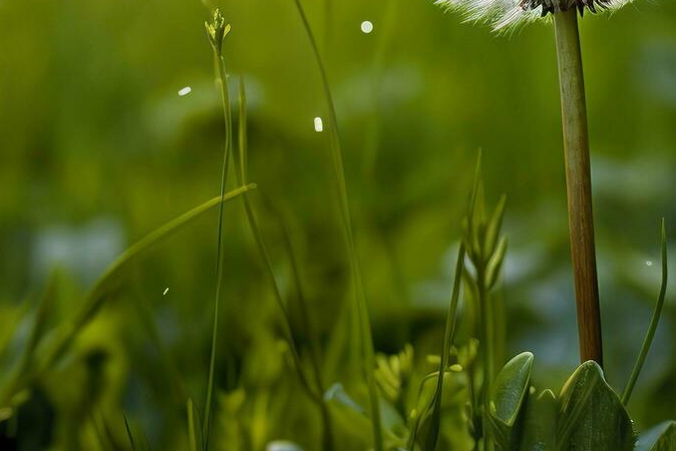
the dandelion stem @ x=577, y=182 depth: 24cm
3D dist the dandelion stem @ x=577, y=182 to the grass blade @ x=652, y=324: 2cm
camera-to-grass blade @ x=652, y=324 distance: 24cm
